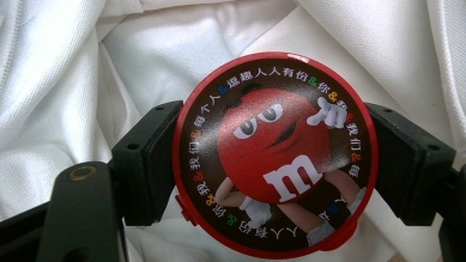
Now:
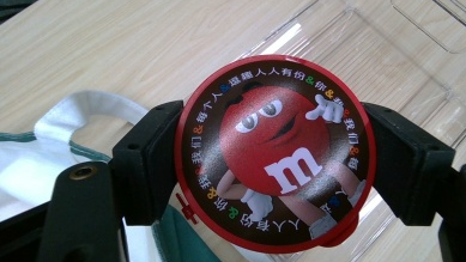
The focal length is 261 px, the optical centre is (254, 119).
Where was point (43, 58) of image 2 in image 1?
out of view
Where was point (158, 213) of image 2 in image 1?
on the gripper
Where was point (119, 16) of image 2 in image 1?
out of view
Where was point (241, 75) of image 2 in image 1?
moved
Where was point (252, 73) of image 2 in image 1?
moved
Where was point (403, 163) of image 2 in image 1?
on the gripper
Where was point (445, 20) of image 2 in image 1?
out of view
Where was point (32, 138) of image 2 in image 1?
out of view
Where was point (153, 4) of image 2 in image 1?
out of view
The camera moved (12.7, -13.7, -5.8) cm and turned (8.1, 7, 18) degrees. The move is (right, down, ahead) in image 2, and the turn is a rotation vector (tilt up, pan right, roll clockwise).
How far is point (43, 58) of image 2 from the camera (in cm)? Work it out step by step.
Same point in image 1: out of view, so can't triangulate
Depth ≈ 28.9 cm
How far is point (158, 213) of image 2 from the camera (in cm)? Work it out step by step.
Same point in image 1: it moves with the camera, so can't triangulate
Depth ≈ 7.3 cm
